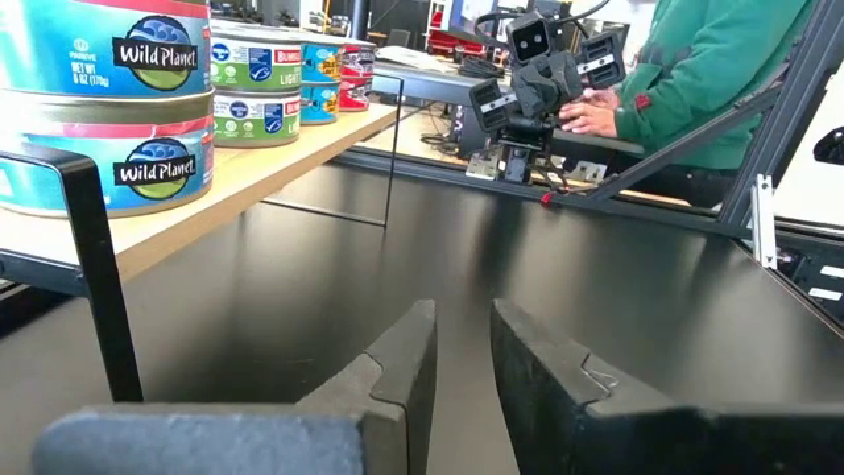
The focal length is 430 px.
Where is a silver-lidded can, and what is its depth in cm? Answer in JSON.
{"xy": [256, 116], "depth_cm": 26.0}
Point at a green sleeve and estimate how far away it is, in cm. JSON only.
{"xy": [736, 41], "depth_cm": 70.9}
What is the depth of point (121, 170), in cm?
15.9
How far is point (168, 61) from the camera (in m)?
0.15
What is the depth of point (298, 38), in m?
0.27
